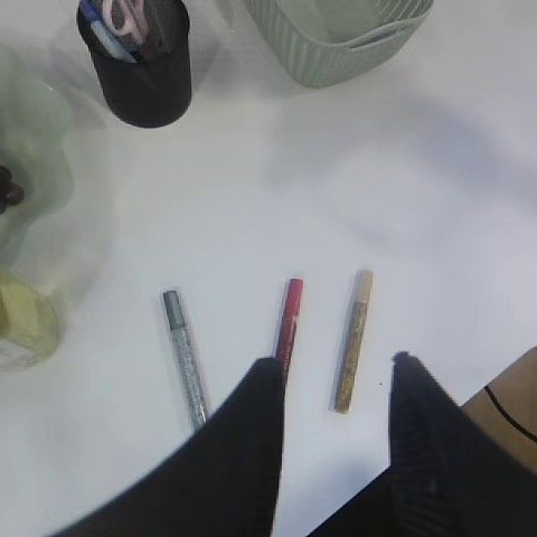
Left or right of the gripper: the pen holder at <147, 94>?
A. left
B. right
A
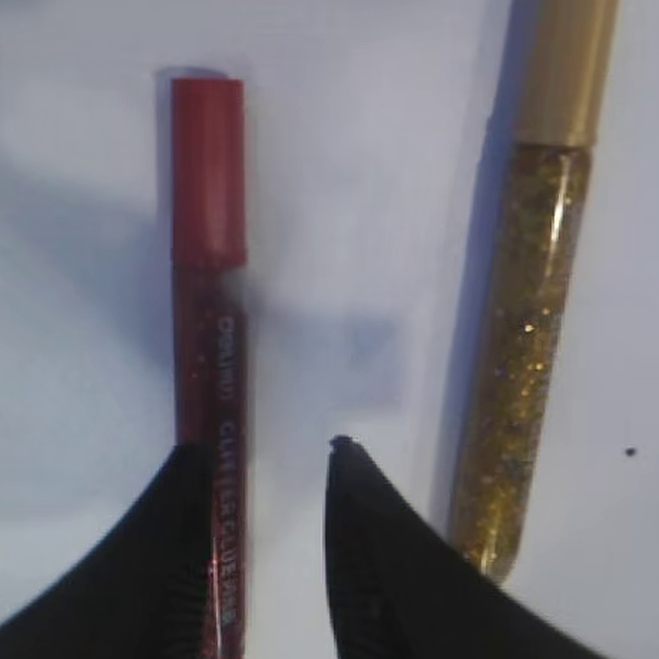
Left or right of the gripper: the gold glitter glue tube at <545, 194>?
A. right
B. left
A
